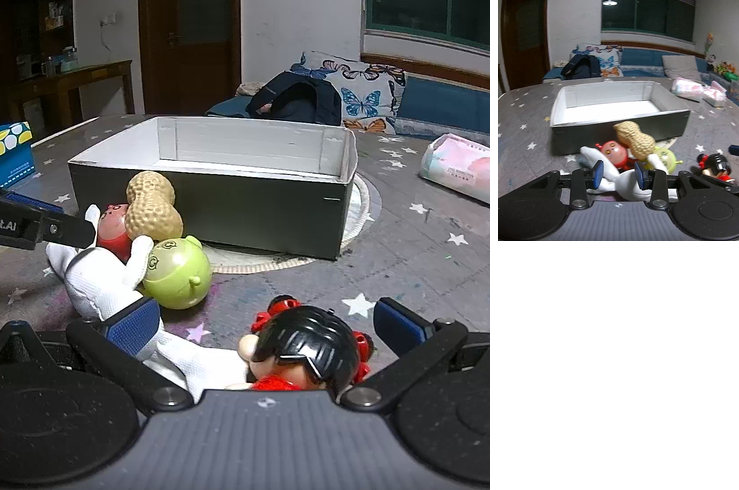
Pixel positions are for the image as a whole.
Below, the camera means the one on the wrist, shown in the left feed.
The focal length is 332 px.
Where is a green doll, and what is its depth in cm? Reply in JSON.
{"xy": [177, 274], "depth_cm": 20.3}
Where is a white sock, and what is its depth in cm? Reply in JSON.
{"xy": [101, 281], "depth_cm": 18.3}
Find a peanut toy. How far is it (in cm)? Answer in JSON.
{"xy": [153, 201], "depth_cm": 22.8}
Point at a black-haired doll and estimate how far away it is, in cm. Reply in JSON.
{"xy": [307, 349], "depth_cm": 14.0}
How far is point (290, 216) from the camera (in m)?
0.269
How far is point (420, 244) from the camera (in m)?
0.298
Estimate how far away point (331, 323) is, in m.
0.153
